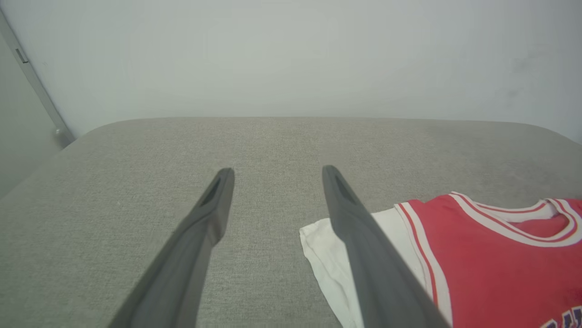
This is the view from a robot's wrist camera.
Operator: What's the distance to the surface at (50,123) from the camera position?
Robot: Along the camera's viewing axis, the surface at (50,123) is 613 millimeters out.
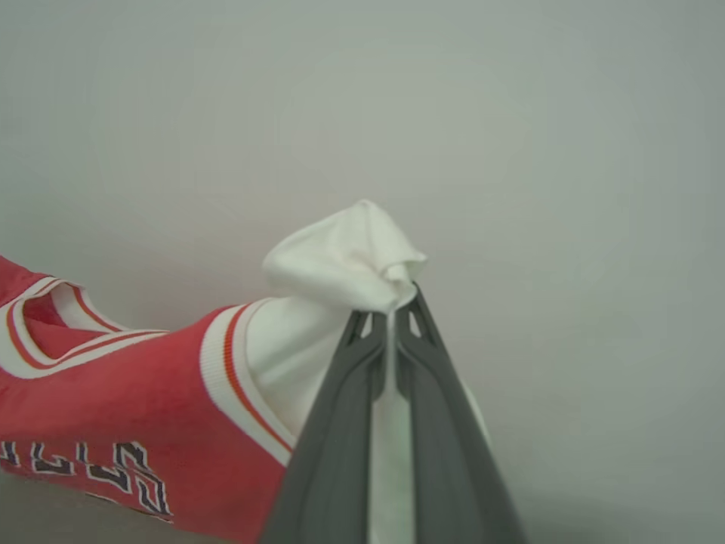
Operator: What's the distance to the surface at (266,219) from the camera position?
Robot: Along the camera's viewing axis, the surface at (266,219) is 316 millimeters out.
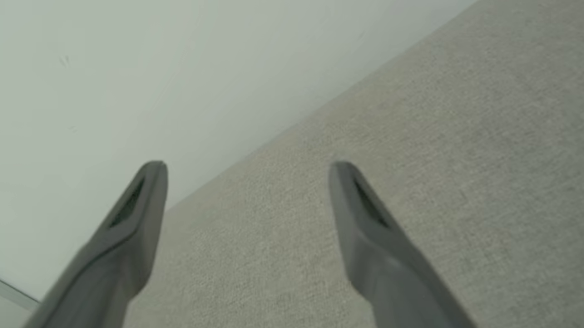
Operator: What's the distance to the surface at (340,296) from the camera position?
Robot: Along the camera's viewing axis, the surface at (340,296) is 257 millimeters out.
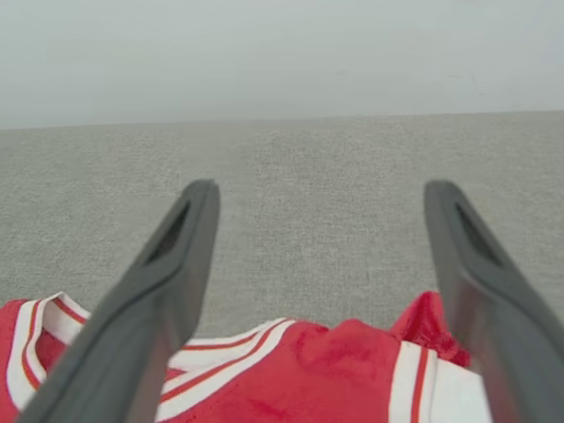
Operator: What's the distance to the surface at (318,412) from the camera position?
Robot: Along the camera's viewing axis, the surface at (318,412) is 225 millimeters out.
